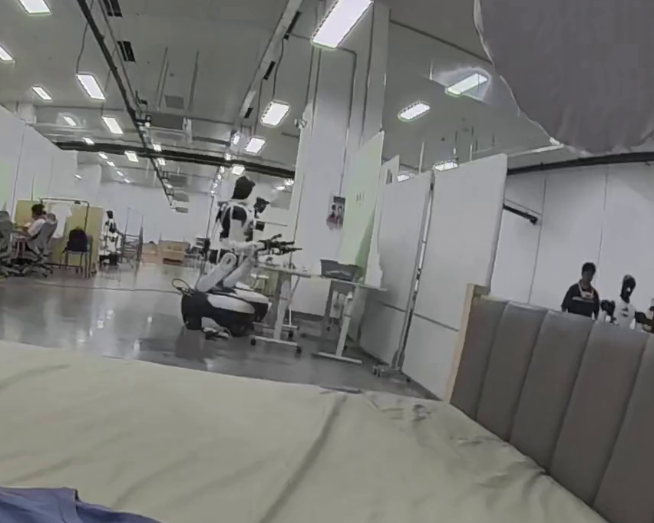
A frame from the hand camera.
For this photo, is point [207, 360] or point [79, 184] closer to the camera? Point [207, 360].
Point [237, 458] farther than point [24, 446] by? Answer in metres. 0.16 m.
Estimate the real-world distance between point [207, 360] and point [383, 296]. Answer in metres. 1.99 m.
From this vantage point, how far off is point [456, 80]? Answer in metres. 8.37 m.
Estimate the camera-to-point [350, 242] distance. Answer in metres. 4.57 m.
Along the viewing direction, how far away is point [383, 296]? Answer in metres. 4.41 m.
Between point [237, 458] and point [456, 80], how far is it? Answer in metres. 9.15 m.
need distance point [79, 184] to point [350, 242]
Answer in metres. 5.86 m.
